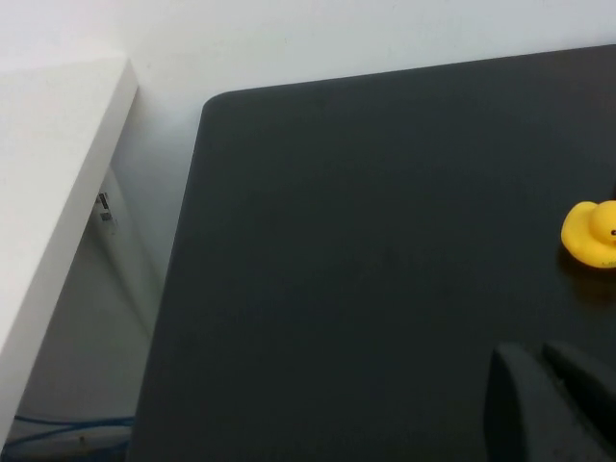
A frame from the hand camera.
What is the depth value of the rubber duck at pixel <591, 233>? I need it in metres. Roughly is fine.
Answer:
0.37
Find the distance between pixel <302, 252> and the camera. I need it in metres. Roughly is fine.
Answer:
0.43
Taking depth into account, what's the distance between pixel <514, 326> and the rubber duck at pixel <591, 233>? I need it in metres. Roughly is fine.
Answer:
0.08
Is it more than 0.4 meters from the camera to pixel <118, 129>?
Answer:
yes
